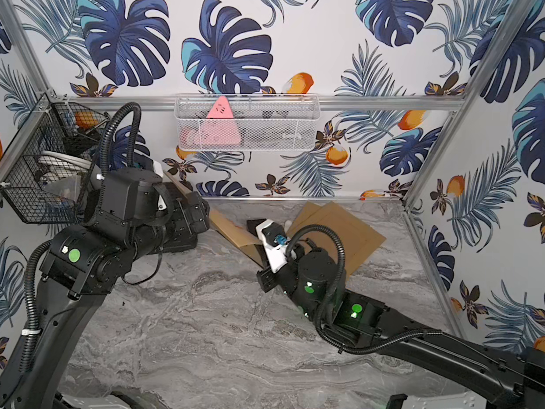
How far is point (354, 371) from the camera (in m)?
0.85
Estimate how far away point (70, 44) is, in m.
0.84
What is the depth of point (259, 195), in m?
1.28
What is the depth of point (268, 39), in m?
0.83
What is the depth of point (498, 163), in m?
0.84
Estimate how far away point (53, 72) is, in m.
0.90
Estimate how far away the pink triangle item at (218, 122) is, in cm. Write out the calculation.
Opposite edges: (218, 100), (218, 144)
Actual size ≈ 12.0 cm
Size in the image = 144 - 100 = 44 px
Focal length ≈ 330 px
Distance = focal length * actual size / size in the image = 330 * 12.0 / 44 = 90.0 cm
